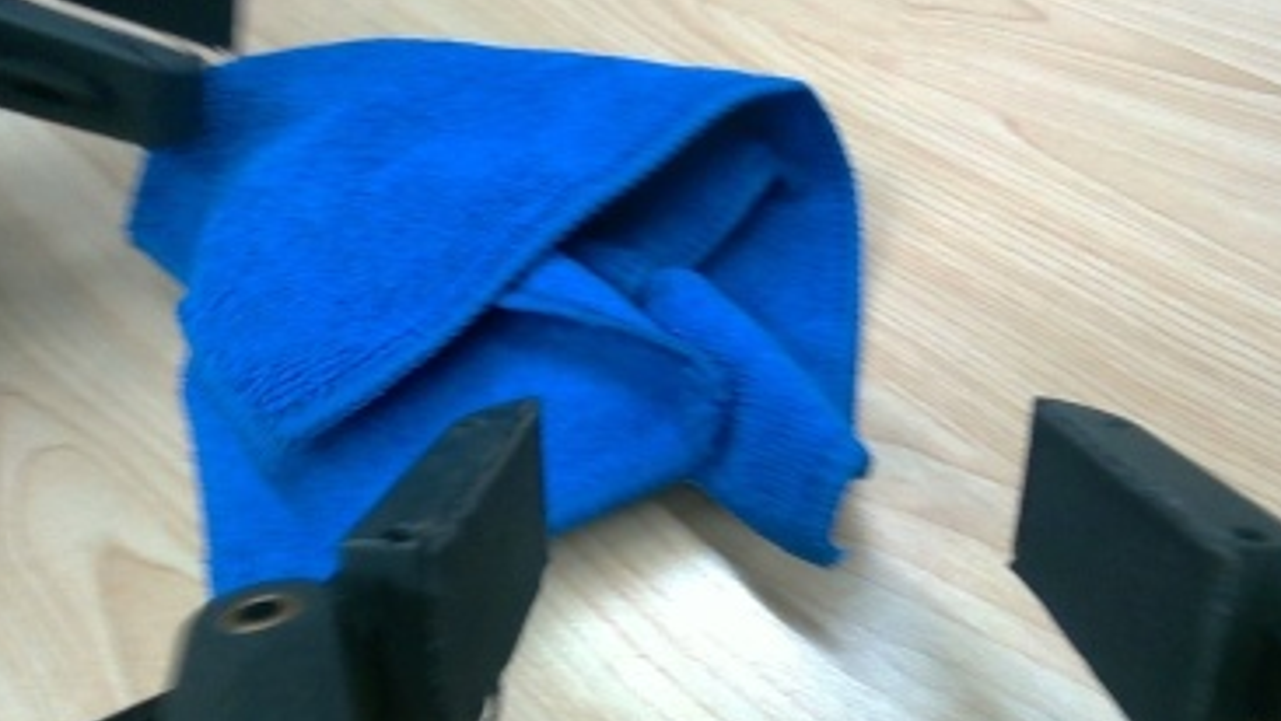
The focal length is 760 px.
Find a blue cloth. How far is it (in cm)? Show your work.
Pixel: (460, 225)
Endpoints: (184, 323), (855, 289)
Apparent span = √((855 - 184)² + (323 - 289)²) = 672 px
Actual span ≈ 14.4 cm
Depth = focal length × actual span / apparent span = 760 × 14.4 / 672 = 16.3 cm
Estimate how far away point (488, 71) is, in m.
0.18
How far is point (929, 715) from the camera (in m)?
0.13
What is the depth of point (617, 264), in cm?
16.3
